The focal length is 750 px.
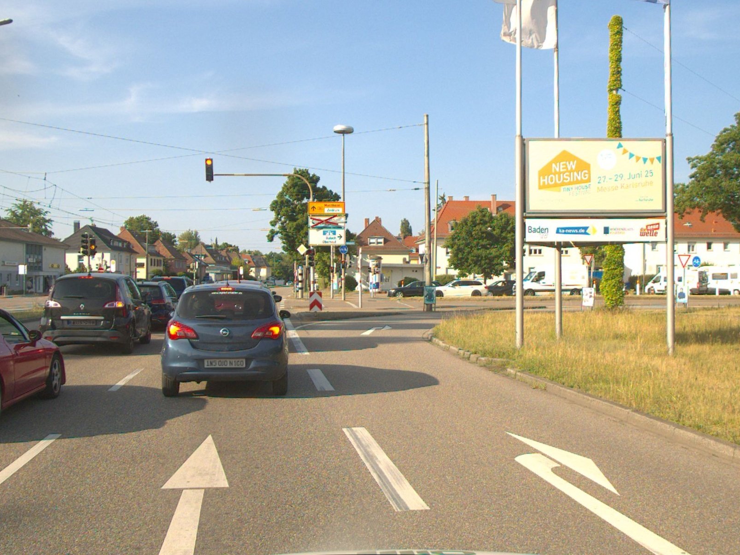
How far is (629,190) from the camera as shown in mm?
15816

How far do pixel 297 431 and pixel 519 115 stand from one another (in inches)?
394

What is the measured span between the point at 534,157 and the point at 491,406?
754cm

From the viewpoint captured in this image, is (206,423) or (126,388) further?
(126,388)

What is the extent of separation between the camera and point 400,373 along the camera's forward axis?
42.5 ft

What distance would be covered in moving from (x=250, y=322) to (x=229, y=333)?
38cm

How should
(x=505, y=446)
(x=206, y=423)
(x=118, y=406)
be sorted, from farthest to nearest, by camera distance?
(x=118, y=406) > (x=206, y=423) > (x=505, y=446)

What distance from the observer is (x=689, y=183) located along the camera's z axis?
58309mm

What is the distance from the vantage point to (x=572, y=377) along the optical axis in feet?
37.6

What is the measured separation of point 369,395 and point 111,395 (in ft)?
11.5

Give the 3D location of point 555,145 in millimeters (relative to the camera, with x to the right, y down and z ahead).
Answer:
(3924, -2656, 15760)

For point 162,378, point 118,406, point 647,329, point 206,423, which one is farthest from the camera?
point 647,329

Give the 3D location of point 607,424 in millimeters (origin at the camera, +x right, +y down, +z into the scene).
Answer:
(2697, 1600, 8487)

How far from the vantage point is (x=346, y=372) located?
13.1 metres

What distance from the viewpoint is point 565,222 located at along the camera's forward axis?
15781 millimetres

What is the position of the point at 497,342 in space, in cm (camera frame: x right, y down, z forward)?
(288, 140, 1679)

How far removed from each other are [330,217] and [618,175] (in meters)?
24.8

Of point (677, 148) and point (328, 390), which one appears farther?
point (677, 148)

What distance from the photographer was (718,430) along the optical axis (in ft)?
25.0

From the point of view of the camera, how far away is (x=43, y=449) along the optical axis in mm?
6854

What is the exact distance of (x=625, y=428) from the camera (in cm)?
831

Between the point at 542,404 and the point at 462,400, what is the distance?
107 centimetres

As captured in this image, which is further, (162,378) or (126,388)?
(162,378)
